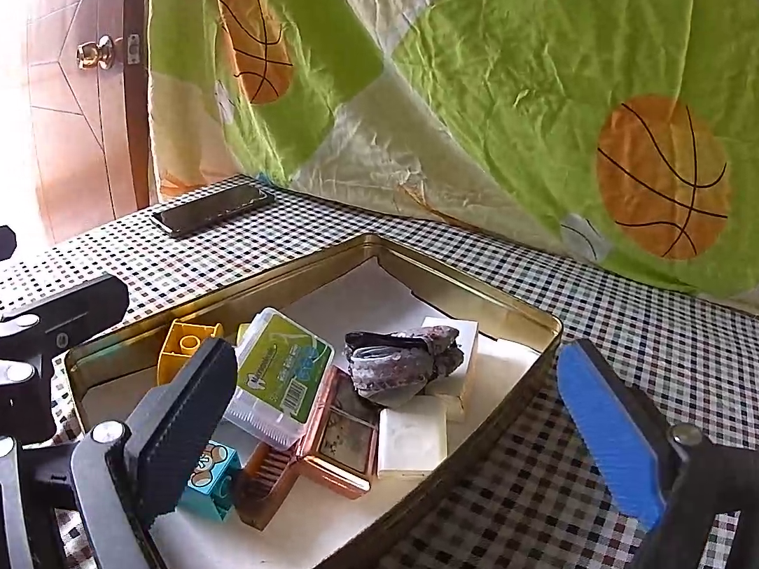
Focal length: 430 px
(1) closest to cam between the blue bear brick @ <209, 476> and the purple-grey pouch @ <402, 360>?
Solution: blue bear brick
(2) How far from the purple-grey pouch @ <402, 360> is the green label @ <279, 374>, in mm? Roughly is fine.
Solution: 67
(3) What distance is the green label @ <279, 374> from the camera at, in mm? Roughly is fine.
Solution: 218
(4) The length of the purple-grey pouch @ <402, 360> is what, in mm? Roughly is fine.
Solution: 65
